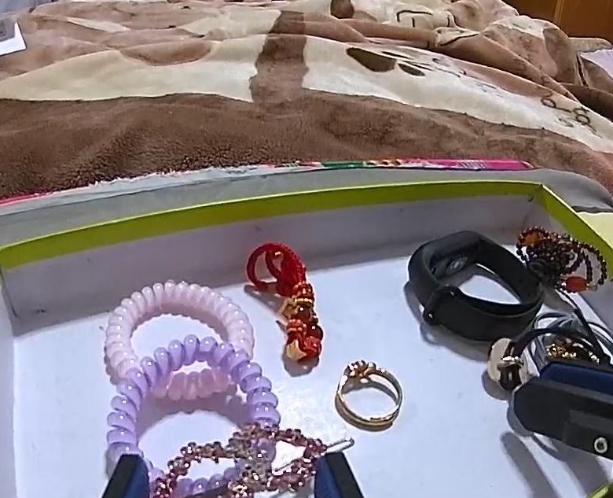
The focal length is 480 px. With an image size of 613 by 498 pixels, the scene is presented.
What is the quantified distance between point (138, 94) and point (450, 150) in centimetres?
37.4

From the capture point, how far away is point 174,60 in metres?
0.647

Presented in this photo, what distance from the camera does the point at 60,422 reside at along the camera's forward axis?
13.4cm

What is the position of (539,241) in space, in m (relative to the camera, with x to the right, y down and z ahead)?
(0.118, -0.009, 0.226)

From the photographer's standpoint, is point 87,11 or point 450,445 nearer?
point 450,445

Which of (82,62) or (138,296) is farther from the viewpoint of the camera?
(82,62)

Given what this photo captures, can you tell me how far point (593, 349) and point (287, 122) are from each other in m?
0.390

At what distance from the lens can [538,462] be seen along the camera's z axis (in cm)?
14.7

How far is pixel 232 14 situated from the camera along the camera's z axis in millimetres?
898

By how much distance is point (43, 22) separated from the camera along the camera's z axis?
29.24 inches

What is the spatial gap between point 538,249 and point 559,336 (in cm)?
5.5

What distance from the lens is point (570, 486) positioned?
140 millimetres

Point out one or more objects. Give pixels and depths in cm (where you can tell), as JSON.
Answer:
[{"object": "pink coil tie", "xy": [176, 323]}, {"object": "pink beaded hair clip", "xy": [236, 477], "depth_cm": 11.1}, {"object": "gold ring", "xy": [367, 403]}, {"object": "red knot charm", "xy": [291, 304], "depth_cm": 17.5}, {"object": "purple coil tie", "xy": [189, 392]}, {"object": "brown blanket", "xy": [276, 61], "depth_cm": 68.8}]

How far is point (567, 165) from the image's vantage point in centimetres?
57.2

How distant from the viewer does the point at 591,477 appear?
144 mm

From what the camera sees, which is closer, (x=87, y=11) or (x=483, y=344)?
(x=483, y=344)

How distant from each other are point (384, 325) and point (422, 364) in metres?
0.023

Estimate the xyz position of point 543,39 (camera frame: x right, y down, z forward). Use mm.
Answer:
(625, -564, 1070)
